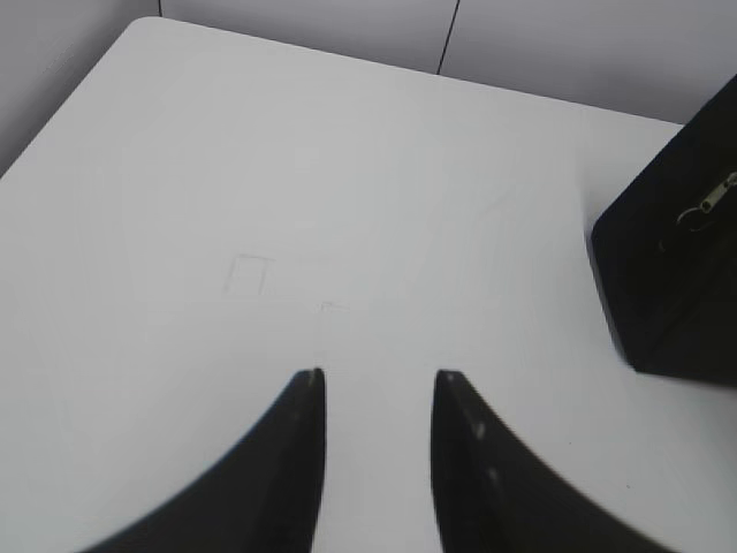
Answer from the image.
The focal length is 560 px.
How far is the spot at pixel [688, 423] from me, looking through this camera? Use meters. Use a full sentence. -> Looking through the camera, the spot at pixel [688, 423] is about 0.395 meters away.
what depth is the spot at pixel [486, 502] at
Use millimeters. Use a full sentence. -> The spot at pixel [486, 502] sits 75 millimeters from the camera.
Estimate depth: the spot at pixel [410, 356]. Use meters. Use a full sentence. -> Relative to the camera, the spot at pixel [410, 356] sits at a depth of 0.400 meters.
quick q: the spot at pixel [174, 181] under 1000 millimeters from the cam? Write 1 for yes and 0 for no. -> 1
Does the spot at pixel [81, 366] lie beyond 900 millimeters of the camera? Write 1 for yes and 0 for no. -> 0
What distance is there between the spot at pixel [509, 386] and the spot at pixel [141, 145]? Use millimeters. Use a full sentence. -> The spot at pixel [509, 386] and the spot at pixel [141, 145] sit about 379 millimeters from each other.
